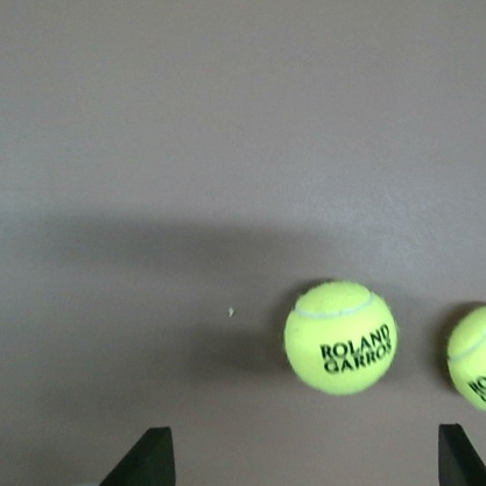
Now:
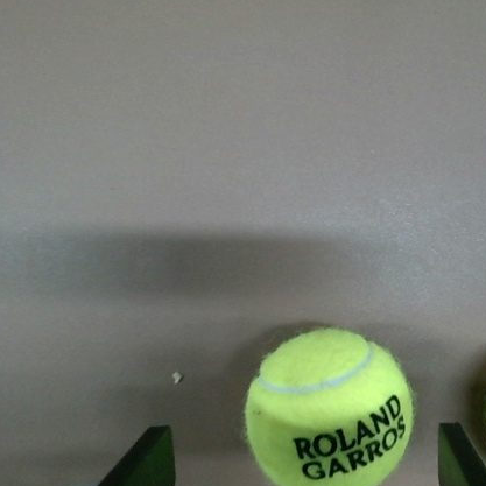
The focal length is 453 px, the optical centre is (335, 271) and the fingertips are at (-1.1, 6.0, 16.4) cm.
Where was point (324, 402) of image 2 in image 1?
[340, 323]
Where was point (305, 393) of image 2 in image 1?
[329, 317]
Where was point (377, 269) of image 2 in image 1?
[377, 245]
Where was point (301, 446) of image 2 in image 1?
[324, 350]
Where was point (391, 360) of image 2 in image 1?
[384, 304]
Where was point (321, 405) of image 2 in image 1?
[338, 325]
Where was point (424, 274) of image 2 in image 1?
[411, 250]
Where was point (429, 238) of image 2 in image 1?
[416, 224]
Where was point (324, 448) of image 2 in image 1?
[339, 352]
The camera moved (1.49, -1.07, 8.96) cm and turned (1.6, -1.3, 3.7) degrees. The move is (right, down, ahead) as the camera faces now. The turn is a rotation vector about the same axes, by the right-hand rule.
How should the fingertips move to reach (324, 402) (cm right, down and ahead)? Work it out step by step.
Match in image 1: (340, 323)
Lens distortion: small
With the camera's turn undone = (340, 323) rotated by (-1.6, 1.3, -3.7) degrees = (354, 335)
Parallax in y = 335 - 402 = -67 px
Pixels from centre = 335 - 271 = 64 px
Depth = (focal length * move down - pixels from centre * move ahead) / parallax = (453 * (-1.07) - 64 * 8.96) / (-67) = (-484.71 - 573.44) / (-67) = -1058.15 / (-67) = 15.8 cm
Right of the camera = (x - centre x) * depth / focal length = (324 - 335) * 15.8 / 453 = -0.4 cm
Down from the camera = (y - centre y) * depth / focal length = (402 - 271) * 15.8 / 453 = 4.6 cm
Offset = (right, down, depth) - fingertips = (-0.4, 4.6, 15.8) - (-1.1, 6.0, 16.4) = (0.7, -1.4, -0.6) cm
Between the fingers? maybe
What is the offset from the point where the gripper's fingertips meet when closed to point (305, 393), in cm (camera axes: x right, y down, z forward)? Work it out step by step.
Match in image 1: (329, 317)
Lens distortion: small
With the camera's turn undone = (329, 317) rotated by (-1.6, 1.3, -3.7) degrees = (343, 330)
Parallax in y = 330 - 393 = -63 px
Pixels from centre = 330 - 271 = 59 px
Depth = (focal length * move down - pixels from centre * move ahead) / parallax = (453 * (-1.07) - 59 * 8.96) / (-63) = (-484.71 - 528.64) / (-63) = -1013.35 / (-63) = 16.1 cm
Right of the camera = (x - centre x) * depth / focal length = (305 - 335) * 16.1 / 453 = -1.1 cm
Down from the camera = (y - centre y) * depth / focal length = (393 - 271) * 16.1 / 453 = 4.3 cm
Offset = (right, down, depth) - fingertips = (-1.1, 4.3, 16.1) - (-1.1, 6.0, 16.4) = (0.0, -1.7, -0.3) cm
Between the fingers? maybe
